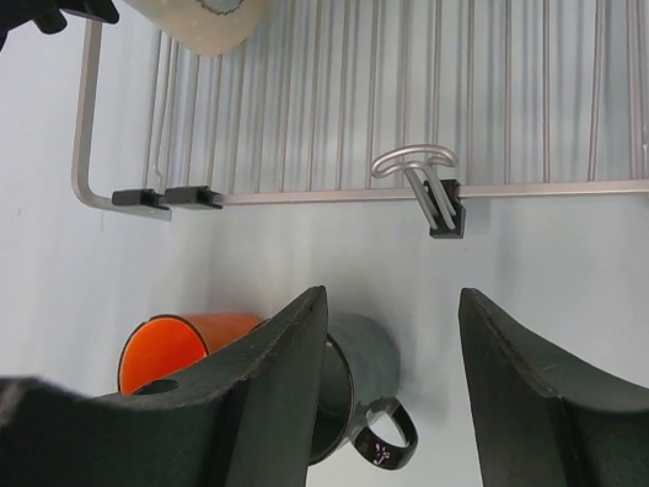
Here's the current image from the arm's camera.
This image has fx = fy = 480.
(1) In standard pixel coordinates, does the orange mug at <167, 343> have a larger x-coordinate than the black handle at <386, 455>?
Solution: no
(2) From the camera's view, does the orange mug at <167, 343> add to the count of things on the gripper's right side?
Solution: no
